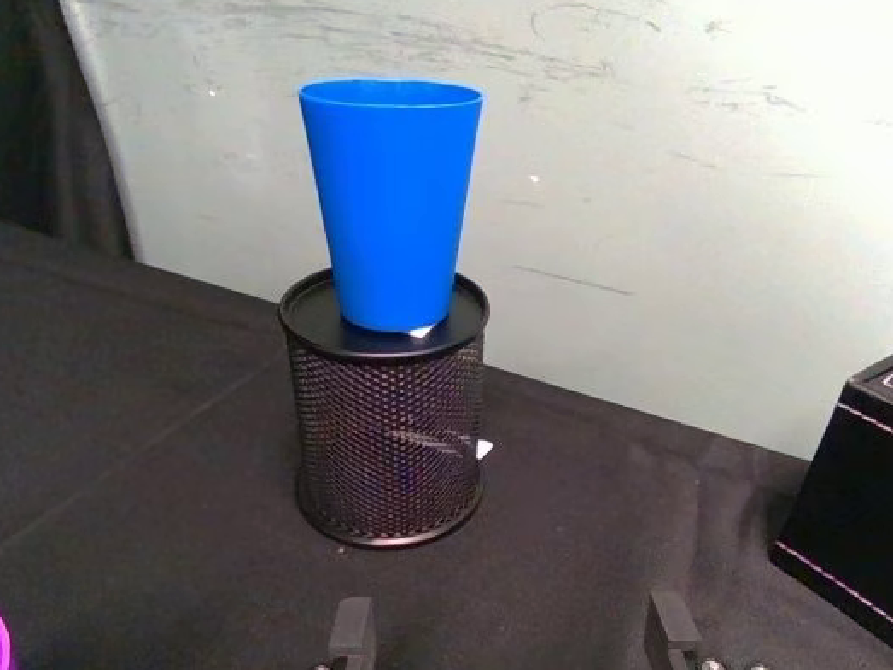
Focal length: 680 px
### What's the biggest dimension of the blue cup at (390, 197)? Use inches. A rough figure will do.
4 in end to end.

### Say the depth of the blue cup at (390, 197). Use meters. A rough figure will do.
Estimated at 0.22 m.

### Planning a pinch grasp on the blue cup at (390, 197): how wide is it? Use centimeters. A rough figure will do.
Looks like 5 cm.

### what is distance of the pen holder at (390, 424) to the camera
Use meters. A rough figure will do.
About 0.25 m.

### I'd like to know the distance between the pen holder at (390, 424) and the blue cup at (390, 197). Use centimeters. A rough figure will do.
It comes to 8 cm.

